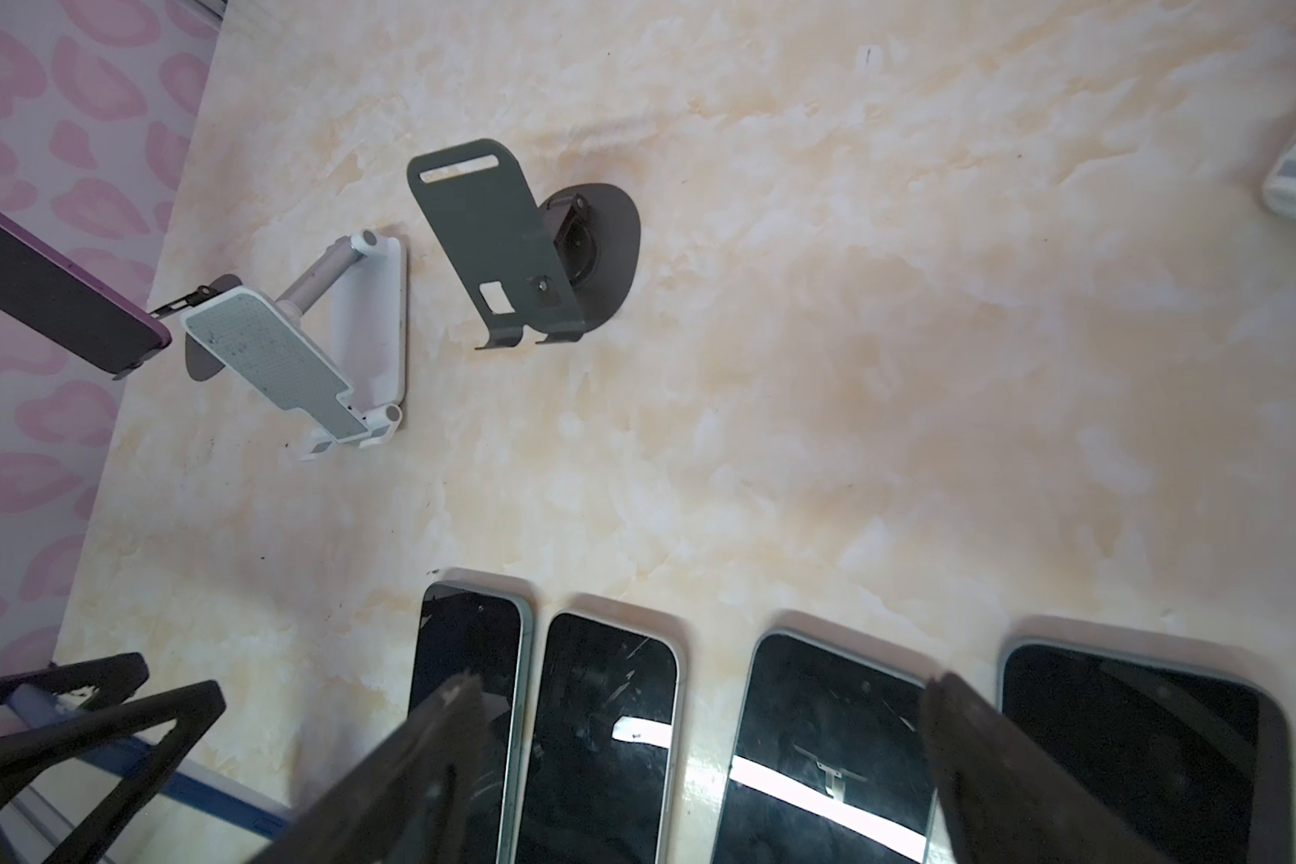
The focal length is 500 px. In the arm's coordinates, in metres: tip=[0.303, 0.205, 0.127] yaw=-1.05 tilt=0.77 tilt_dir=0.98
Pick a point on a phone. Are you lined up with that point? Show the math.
Phone: pixel (607, 701)
Where the gripper would land if lowered vertically: (811, 612)
Error right in the image ≈ -0.090 m
Error up in the image ≈ -0.038 m
Image right, in the arm's axes = (cos(yaw), sin(yaw)) = (cos(-1.05), sin(-1.05)) = (0.498, -0.867)
Image up, in the arm's axes = (-sin(yaw), cos(yaw)) = (0.867, 0.498)
Move = error right × image right + error up × image up = -0.090 × (0.498, -0.867) + (-0.038) × (0.867, 0.498) = (-0.078, 0.059) m
Target = tip + move = (0.303, 0.205) + (-0.078, 0.059) = (0.225, 0.264) m
Distance to move = √((-0.078)² + 0.059²) = 0.098 m
Lined up (within 0.02 m)? 0.098 ≥ 0.02, so no
